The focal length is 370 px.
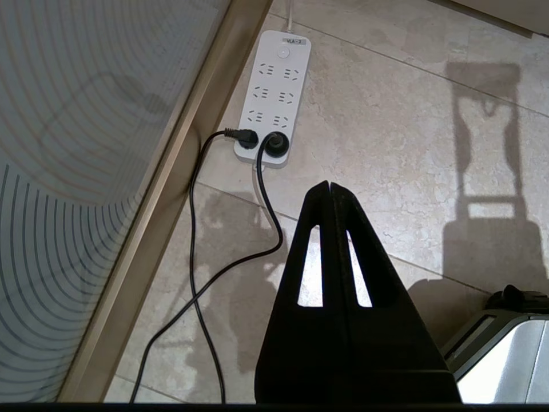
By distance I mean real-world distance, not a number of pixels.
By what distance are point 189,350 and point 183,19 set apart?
1.544ft

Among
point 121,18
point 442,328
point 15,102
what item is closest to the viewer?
point 15,102

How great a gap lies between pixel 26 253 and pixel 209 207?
0.30 metres

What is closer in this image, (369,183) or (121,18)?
(121,18)

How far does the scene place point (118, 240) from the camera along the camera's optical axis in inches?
18.98

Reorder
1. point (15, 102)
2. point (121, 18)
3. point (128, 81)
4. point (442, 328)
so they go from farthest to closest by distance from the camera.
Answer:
point (442, 328) → point (128, 81) → point (121, 18) → point (15, 102)

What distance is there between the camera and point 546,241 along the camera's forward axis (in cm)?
59.2

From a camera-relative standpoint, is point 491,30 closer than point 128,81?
No

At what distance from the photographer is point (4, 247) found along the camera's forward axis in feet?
1.02

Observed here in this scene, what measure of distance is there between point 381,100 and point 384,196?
0.17m

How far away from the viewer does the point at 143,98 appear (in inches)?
16.55

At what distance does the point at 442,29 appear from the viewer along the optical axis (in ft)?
2.12

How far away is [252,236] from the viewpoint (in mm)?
609

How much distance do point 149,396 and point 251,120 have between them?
46.8 cm

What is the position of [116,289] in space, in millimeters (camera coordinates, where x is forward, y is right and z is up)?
(488, -203, -108)

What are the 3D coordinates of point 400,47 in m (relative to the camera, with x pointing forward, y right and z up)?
(0.645, 0.222, 0.280)

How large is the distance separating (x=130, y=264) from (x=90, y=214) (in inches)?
4.33

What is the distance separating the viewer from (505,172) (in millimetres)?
610

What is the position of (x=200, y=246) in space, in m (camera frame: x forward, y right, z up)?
(0.609, -0.119, -0.065)

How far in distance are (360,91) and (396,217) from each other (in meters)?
0.23

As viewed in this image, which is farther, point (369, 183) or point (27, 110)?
point (369, 183)

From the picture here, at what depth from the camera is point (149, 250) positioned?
21.64 inches

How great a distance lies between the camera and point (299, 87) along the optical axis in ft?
2.00
